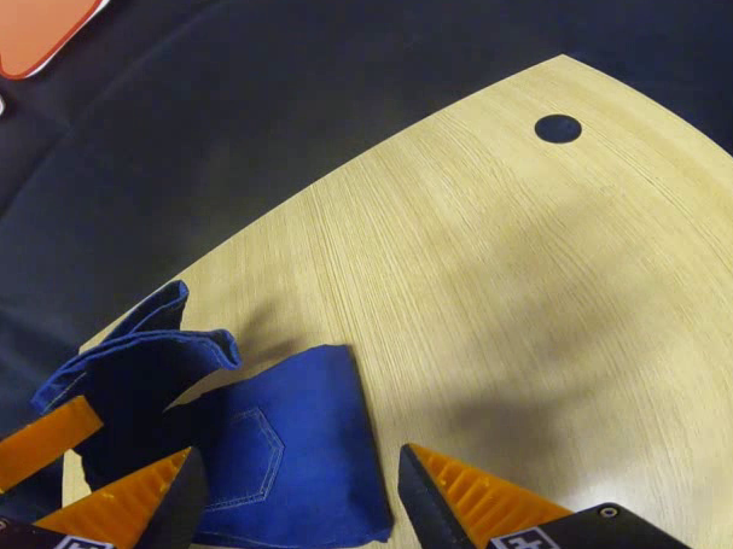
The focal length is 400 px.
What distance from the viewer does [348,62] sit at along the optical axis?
1.228 feet

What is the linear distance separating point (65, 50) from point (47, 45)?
2.2 centimetres

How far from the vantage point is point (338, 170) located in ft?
1.793

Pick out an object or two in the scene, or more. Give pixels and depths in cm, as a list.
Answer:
- jeans (288, 447): 29.2 cm
- counter (541, 308): 30.1 cm

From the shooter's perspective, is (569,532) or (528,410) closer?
(569,532)

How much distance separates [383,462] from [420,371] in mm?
93

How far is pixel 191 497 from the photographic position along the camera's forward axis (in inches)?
4.42

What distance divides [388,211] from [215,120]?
0.762 feet

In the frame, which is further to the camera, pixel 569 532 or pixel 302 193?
pixel 302 193

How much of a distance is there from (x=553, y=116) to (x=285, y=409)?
0.479m

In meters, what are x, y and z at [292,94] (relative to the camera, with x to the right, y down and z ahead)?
(-0.073, -0.231, 0.389)

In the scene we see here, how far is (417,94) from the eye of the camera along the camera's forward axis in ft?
1.477

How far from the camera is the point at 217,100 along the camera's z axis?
14.13 inches

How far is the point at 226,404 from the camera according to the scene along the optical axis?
0.354 metres

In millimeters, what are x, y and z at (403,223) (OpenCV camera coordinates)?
(43, -64, 431)

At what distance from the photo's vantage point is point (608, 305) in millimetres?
271

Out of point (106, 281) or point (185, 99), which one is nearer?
point (185, 99)

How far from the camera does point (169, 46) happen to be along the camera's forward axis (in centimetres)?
27.8
